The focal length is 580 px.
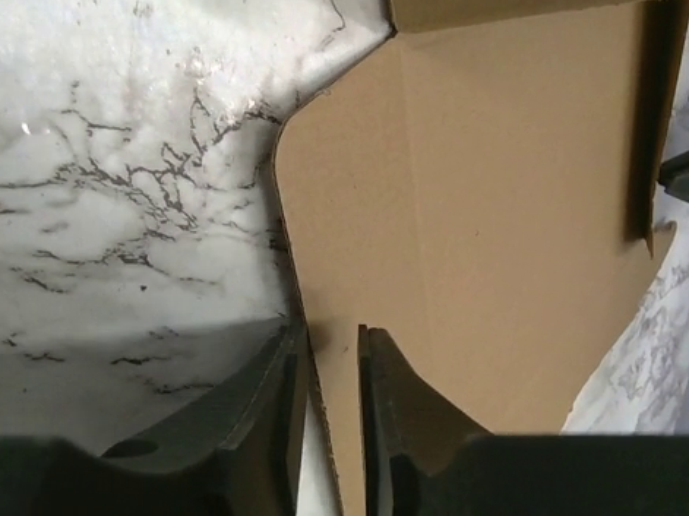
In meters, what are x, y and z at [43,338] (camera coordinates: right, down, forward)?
(-0.057, 0.015, 0.109)

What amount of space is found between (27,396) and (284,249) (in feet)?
0.219

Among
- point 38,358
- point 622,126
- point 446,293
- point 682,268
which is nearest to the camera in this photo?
point 38,358

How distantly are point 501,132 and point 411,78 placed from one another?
0.060 m

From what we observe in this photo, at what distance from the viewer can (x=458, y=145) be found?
195 mm

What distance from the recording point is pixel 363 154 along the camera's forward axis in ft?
0.527

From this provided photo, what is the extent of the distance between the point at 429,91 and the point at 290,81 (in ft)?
0.182

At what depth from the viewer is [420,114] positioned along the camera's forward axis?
176 millimetres

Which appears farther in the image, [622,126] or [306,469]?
[622,126]

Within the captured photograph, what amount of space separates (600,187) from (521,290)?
9.2 cm

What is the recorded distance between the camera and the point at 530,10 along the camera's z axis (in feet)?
0.421

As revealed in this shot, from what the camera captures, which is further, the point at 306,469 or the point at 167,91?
the point at 306,469

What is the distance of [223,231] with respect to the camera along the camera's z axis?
0.134 meters

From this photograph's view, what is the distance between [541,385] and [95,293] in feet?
0.832

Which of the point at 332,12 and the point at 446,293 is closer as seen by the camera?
the point at 332,12

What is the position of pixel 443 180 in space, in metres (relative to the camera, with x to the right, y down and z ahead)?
(0.034, -0.026, 0.193)

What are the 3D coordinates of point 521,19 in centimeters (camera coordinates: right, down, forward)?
(6.5, -8.7, 20.8)

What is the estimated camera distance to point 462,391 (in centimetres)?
23.6

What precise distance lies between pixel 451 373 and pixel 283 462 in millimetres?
127

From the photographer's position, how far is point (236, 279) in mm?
140

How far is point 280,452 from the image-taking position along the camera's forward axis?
109 mm

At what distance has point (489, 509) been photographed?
0.032 meters

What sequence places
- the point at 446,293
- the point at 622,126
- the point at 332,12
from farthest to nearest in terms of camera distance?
the point at 622,126
the point at 446,293
the point at 332,12
